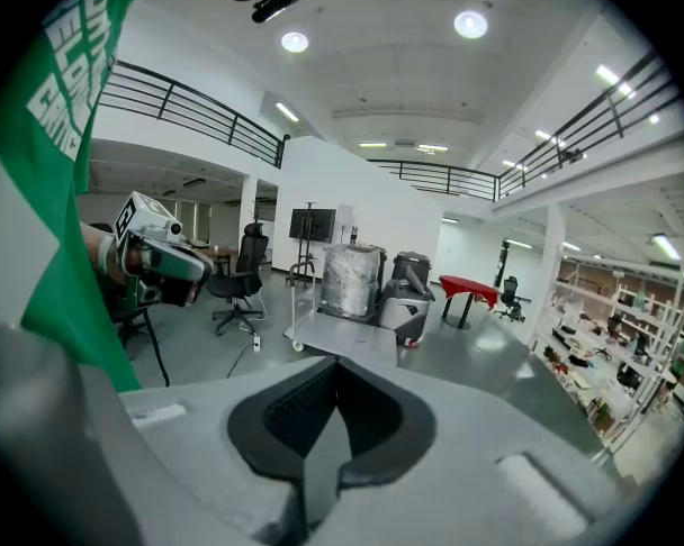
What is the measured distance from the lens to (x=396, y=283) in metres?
1.94

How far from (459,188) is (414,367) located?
196.06 inches

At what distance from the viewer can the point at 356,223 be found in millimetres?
3550

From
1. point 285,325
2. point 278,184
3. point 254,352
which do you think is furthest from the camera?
point 278,184

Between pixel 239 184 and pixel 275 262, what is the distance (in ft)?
8.31

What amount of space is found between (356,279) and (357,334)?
639 millimetres

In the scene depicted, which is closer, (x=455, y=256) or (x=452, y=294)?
(x=452, y=294)

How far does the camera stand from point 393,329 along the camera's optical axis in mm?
1921

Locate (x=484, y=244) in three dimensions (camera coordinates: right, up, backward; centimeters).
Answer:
(474.5, 95.4, -473.2)

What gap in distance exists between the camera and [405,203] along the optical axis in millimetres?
3124

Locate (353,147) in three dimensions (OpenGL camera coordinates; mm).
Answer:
(605, 6004, -7088)

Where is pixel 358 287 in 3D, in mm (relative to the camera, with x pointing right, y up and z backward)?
(196, -169, -2029)

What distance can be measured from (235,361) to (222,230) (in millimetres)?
8800

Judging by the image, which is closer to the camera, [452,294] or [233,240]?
[452,294]

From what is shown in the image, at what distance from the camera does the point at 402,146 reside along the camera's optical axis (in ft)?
20.46

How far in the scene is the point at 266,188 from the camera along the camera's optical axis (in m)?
4.91

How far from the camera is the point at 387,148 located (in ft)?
21.84

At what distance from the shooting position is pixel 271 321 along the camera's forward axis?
206.1 centimetres

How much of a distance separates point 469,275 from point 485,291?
3.66 m

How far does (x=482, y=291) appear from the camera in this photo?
2.13 m

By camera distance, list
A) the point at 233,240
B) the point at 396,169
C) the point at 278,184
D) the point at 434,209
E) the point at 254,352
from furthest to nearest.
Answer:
the point at 233,240, the point at 396,169, the point at 278,184, the point at 434,209, the point at 254,352

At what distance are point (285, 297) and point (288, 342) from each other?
133.5cm

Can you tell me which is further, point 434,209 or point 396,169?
point 396,169
